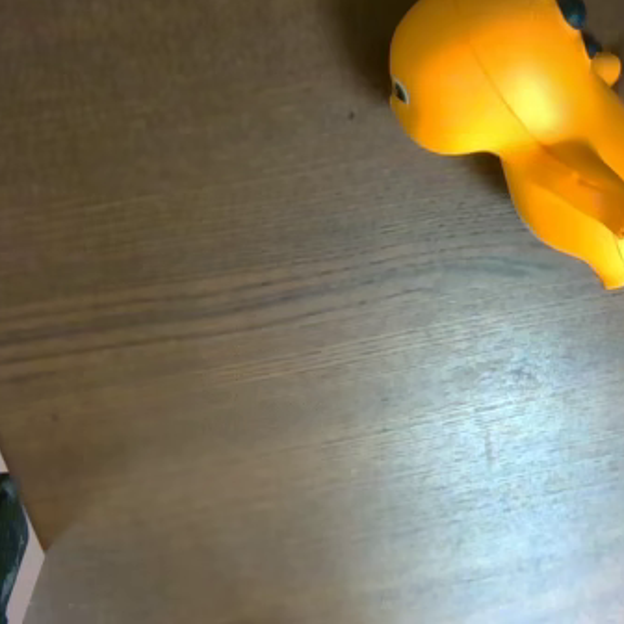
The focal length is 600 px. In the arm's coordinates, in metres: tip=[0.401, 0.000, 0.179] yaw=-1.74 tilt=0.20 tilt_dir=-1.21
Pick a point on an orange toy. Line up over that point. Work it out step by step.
Orange toy: at (504, 77)
Spot straight below the gripper: (245, 233)
Offset right in the picture ≈ 0.083 m
Offset up in the picture ≈ 0.066 m
Picture right, in the arm's axes = (cos(yaw), sin(yaw)) = (cos(-1.74), sin(-1.74)) = (-0.168, -0.986)
Picture up, in the arm's axes = (-sin(yaw), cos(yaw)) = (0.986, -0.168)
Move = offset right * picture right + offset up * picture up = 0.083 * (-0.168, -0.986) + 0.066 * (0.986, -0.168) = (0.051, -0.093) m
New position = tip + move = (0.401, 0.000) + (0.051, -0.093) = (0.452, -0.093) m
Distance to move = sqrt(0.051^2 + (-0.093)^2) = 0.106 m
Already lined up (within 0.02 m)? 0.106 >= 0.02, so no
